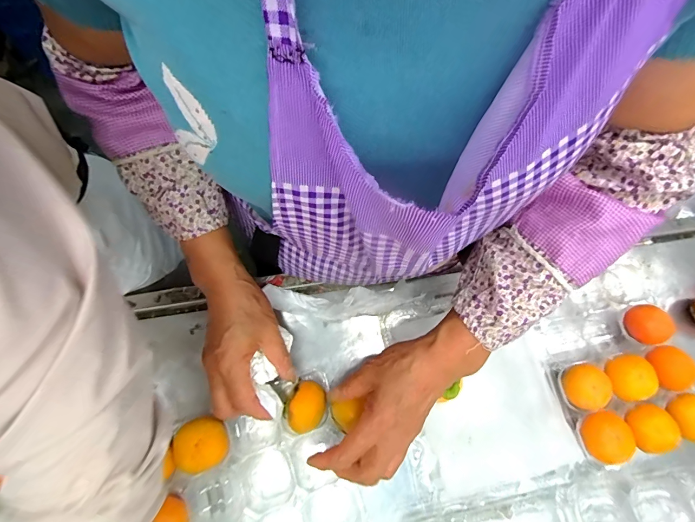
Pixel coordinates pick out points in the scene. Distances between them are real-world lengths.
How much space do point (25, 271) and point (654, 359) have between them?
594 millimetres

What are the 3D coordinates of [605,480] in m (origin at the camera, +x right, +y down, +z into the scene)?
(0.282, 0.239, 0.399)

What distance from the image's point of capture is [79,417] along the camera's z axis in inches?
7.30

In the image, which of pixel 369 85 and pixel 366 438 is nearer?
pixel 369 85

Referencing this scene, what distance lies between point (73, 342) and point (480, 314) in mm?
279

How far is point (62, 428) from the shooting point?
0.18m

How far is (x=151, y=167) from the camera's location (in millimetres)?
326

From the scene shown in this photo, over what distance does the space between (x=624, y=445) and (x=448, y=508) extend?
7.80 inches

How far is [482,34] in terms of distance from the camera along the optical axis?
0.15 metres

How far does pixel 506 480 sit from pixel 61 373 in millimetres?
413

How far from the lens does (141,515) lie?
0.687 ft

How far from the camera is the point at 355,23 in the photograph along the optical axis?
148 millimetres

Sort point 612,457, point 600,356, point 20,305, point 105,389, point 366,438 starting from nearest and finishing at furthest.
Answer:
point 20,305, point 105,389, point 366,438, point 612,457, point 600,356

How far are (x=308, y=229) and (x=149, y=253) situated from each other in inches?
9.63

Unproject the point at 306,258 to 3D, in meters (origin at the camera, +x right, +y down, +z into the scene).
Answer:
(-0.043, -0.003, 0.380)

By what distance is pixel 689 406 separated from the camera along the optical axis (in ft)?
1.34

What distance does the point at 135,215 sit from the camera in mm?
424

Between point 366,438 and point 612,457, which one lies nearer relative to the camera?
point 366,438

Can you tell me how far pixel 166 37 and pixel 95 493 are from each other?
0.23 m

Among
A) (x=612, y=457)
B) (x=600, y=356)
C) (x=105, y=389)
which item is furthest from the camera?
(x=600, y=356)

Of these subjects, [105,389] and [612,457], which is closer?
[105,389]

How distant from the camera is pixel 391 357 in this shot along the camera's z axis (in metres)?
0.34

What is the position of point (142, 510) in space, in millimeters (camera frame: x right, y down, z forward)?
(-117, 143, 210)
